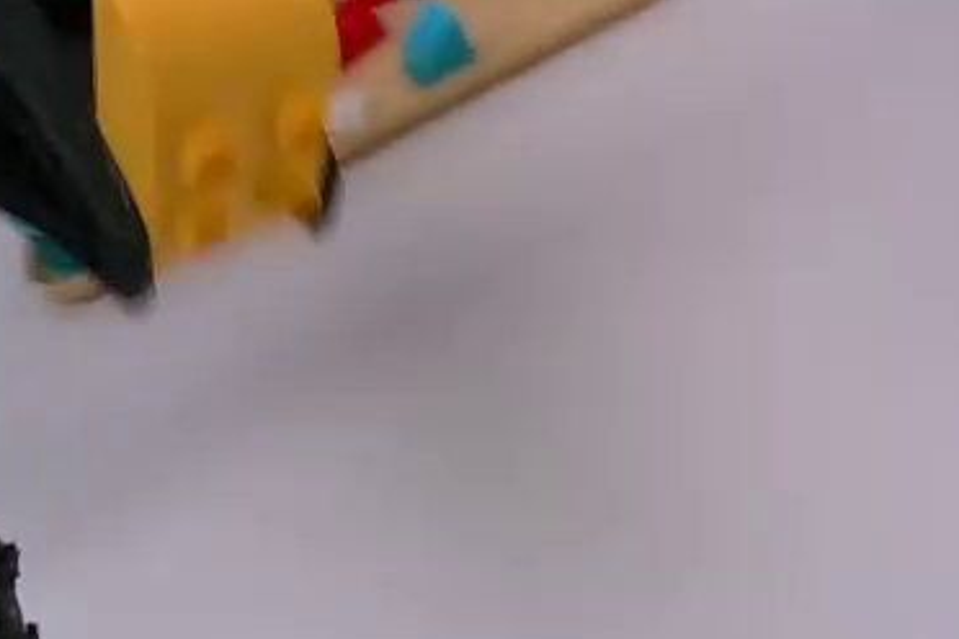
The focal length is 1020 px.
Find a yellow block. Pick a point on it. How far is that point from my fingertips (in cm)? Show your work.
Where the fingertips would meet: pixel (510, 583), depth ≈ 9.5 cm
Yellow block: pixel (210, 34), depth ≈ 14.3 cm
Ahead = object depth - fingertip depth = 14.3 - 9.5 = 4.8 cm
Right of the fingertips ≈ -4.2 cm
Down from the fingertips ≈ -6.0 cm
Distance = √(ahead² + right² + down²) = √(4.8² + (-4.2)² + (-6.0)²) = 8.8 cm
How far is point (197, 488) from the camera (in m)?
0.378
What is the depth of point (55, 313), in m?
0.501
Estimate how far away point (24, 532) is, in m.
0.392
